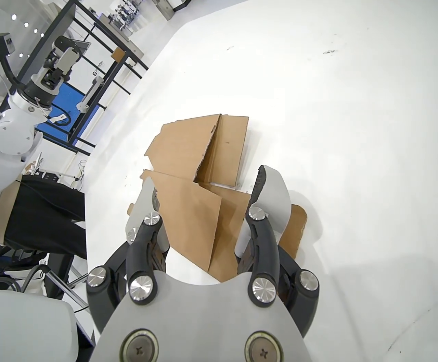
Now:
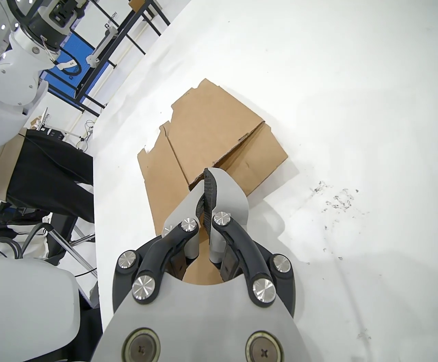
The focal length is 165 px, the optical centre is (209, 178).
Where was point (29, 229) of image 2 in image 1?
[27, 273]
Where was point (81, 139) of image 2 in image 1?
[75, 179]
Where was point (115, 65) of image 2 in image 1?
[105, 107]
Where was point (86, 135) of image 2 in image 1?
[80, 175]
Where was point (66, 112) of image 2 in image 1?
[59, 155]
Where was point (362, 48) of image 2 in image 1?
[264, 85]
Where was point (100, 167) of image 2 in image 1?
[90, 201]
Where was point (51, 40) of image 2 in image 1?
[44, 100]
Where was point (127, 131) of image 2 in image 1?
[112, 166]
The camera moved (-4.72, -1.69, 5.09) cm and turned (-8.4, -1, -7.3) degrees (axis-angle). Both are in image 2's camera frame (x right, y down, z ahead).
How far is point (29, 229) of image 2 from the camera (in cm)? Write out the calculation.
In image 1: (27, 273)
Lens distortion: too large to triangulate
Depth by eye ≈ 101.0 cm
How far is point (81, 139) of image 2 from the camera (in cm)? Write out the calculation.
In image 1: (75, 179)
Lens distortion: small
Corrected for the turn = (75, 179) rotated by (8.4, 1, 7.3) degrees = (80, 138)
Parallax in x = 80 − 81 = -1 px, too small to triangulate
Depth by eye ≈ 256.7 cm
